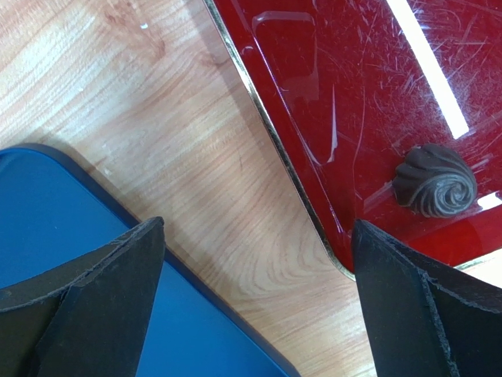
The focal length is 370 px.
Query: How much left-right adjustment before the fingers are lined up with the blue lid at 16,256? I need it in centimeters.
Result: Left 11.0 centimeters
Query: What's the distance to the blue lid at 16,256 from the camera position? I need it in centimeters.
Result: 16.8 centimeters
